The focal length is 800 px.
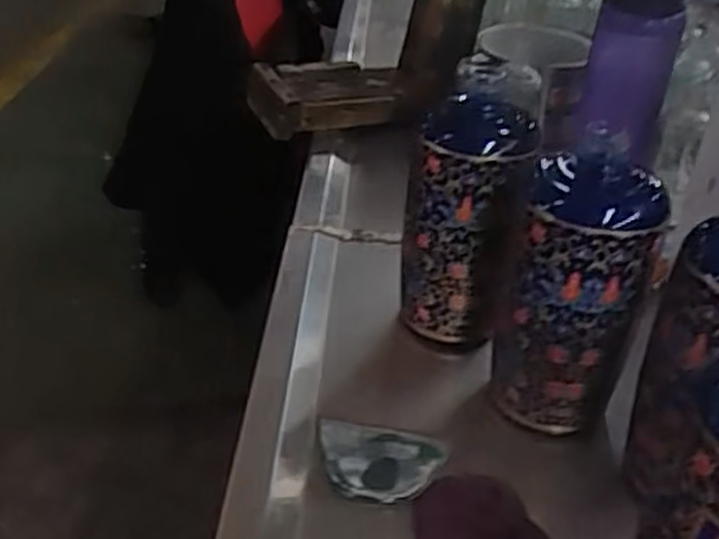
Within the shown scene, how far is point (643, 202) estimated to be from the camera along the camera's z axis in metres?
0.44

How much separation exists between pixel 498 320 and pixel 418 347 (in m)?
0.12

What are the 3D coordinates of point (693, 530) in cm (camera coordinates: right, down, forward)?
(12.7, 9.9, 31.1)

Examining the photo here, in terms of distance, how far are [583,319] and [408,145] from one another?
42.1 centimetres

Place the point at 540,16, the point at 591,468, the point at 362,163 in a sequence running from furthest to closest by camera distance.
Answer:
1. the point at 540,16
2. the point at 362,163
3. the point at 591,468

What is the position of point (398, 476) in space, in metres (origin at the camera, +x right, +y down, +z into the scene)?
(0.022, 0.118, 0.457)

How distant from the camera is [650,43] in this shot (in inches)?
28.74

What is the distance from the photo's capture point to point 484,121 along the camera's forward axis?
0.50 metres

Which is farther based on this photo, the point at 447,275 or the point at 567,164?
the point at 447,275

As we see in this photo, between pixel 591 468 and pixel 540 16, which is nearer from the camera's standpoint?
pixel 591 468

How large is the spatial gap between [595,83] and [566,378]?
408mm

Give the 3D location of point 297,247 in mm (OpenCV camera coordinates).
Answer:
(-54, -19, 698)

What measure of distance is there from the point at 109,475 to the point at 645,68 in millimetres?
976

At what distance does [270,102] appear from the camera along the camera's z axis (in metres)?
0.85

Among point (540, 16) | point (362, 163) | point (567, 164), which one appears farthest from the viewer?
point (540, 16)

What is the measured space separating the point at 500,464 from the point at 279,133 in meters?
0.48

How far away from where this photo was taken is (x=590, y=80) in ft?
2.58

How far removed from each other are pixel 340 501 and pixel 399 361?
16.3 cm

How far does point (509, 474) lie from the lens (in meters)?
0.48

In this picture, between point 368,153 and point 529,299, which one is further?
point 368,153

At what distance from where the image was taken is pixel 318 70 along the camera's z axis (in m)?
0.93

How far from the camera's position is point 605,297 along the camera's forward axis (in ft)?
1.46

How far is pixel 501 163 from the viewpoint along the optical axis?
0.50m
